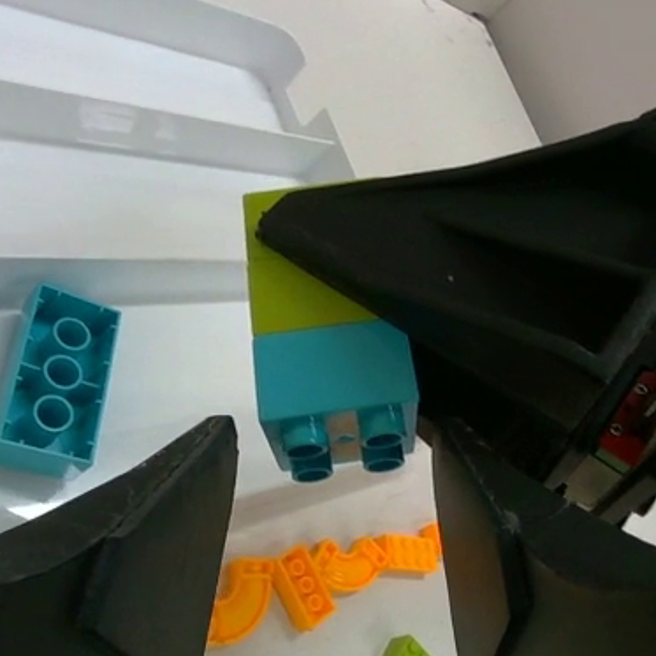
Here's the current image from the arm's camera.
**Question:** Would you say the joined teal brick at (335, 391) is farther from the viewer than the flat teal brick at (53, 377), or closer to the viewer?
**Answer:** closer

**Question:** gripper close to the flat teal brick at (53, 377): should it move right or left to back off?
**Answer:** right

**Question:** hey, in this photo is the joined teal brick at (335, 391) on the left or right side of the flat teal brick at (53, 377)?
**Answer:** right

